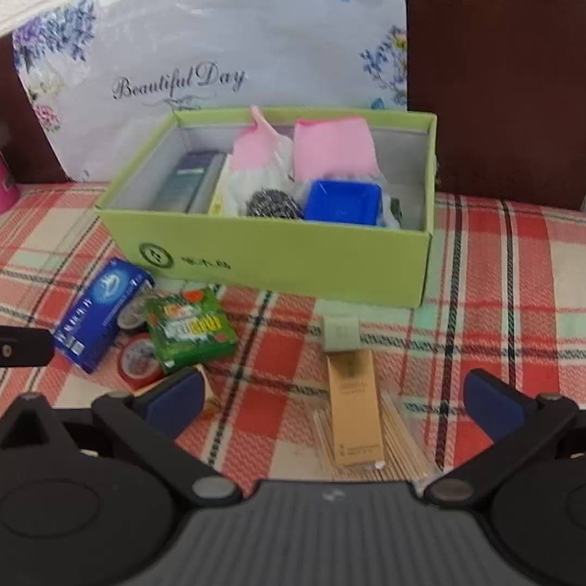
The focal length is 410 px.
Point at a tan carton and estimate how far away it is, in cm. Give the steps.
Position in the image: (354, 410)
Edges: (330, 411), (379, 406)
Apparent span = √((379 - 330)² + (411 - 406)²) = 49 px
True span ≈ 3.1 cm
Depth = focal length × true span / apparent span = 410 × 3.1 / 49 = 25.9 cm
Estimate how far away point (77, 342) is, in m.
0.302
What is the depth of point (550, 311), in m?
0.307
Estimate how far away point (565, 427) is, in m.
0.072
